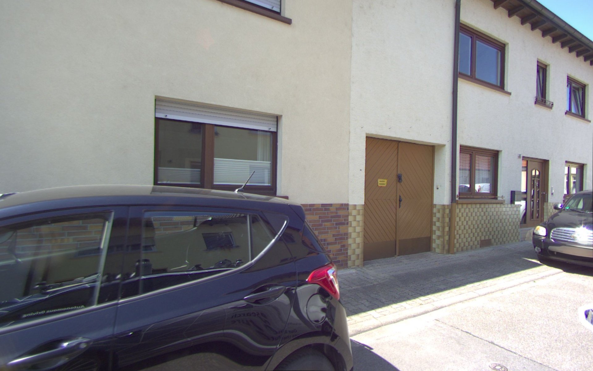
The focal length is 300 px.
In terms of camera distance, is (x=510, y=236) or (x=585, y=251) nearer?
(x=585, y=251)

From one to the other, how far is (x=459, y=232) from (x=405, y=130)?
119 inches

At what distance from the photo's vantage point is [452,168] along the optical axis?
712 centimetres

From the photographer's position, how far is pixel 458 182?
8.18 meters

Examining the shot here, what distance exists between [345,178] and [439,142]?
2.91 meters

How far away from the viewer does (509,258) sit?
21.6 ft

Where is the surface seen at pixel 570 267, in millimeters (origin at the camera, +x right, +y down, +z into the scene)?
(5353, 1508, 5991)

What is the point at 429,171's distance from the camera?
7.28m

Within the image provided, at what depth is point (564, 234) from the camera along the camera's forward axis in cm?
563

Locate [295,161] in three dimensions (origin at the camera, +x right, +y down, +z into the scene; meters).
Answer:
(-0.05, -0.42, 5.09)

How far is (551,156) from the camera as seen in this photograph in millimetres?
10134

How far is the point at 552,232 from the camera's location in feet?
19.5

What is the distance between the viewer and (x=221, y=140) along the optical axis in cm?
842

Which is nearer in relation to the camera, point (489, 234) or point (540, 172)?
point (489, 234)

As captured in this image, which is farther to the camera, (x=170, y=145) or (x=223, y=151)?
(x=223, y=151)

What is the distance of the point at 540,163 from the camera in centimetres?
994

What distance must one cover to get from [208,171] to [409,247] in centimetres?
497

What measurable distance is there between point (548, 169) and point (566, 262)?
517 centimetres

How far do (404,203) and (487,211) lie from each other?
9.53 ft

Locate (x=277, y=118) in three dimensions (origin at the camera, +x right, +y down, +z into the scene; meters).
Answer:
(-0.35, -1.08, 4.97)

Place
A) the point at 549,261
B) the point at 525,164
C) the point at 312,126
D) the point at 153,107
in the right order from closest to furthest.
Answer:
the point at 153,107
the point at 312,126
the point at 549,261
the point at 525,164

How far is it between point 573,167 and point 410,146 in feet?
30.9

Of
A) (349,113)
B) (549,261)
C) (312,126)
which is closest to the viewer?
(312,126)
